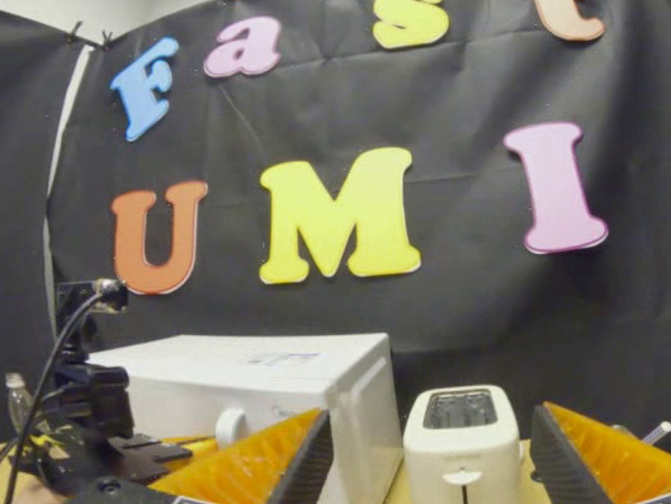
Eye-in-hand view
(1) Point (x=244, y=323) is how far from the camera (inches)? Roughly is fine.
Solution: Roughly 36 in
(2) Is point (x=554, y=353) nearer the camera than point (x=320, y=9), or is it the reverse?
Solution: Point (x=554, y=353)
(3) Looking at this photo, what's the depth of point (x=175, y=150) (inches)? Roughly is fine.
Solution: Roughly 39 in
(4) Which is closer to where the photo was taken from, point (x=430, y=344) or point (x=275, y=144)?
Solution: Point (x=430, y=344)
